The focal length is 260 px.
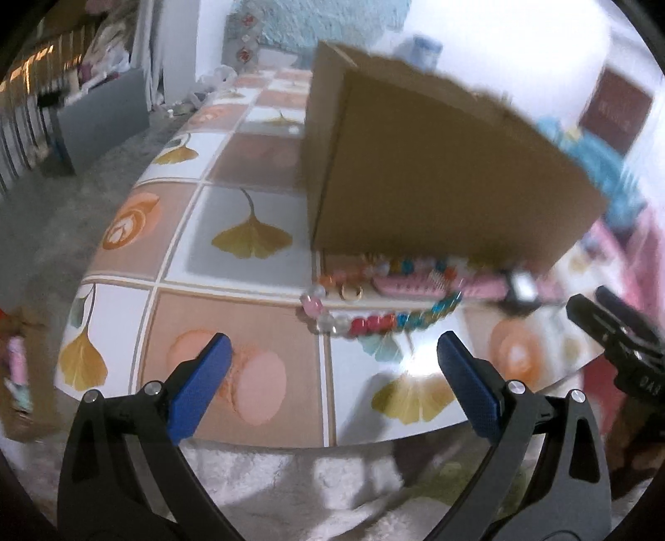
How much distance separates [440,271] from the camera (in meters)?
0.176

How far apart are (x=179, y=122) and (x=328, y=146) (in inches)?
62.30

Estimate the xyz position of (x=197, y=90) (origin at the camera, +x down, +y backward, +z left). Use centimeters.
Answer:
(-115.9, -121.8, 91.0)

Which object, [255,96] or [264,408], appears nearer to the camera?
[264,408]

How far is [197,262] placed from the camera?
5.74 inches

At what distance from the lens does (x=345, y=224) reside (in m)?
0.154

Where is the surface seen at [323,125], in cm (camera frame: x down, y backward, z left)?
(-8.2, -13.4, 0.7)

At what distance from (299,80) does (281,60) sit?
1705mm

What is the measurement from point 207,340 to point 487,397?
13.0 cm

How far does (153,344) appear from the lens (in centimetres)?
10.9

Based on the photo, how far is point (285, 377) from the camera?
0.120m

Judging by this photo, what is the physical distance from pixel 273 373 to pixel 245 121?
11.46 inches

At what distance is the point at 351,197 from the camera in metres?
0.137

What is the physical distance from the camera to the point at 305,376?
12.3 centimetres

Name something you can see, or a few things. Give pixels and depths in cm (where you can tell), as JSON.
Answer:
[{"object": "desk", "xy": [266, 416], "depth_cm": 10.6}, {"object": "cardboard box", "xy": [437, 175], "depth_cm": 12.7}, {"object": "small gold ring", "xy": [351, 291]}, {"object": "bead bracelet", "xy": [374, 321]}]

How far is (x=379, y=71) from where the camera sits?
236 mm

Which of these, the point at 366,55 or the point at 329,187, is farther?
the point at 366,55

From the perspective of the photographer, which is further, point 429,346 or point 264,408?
point 429,346
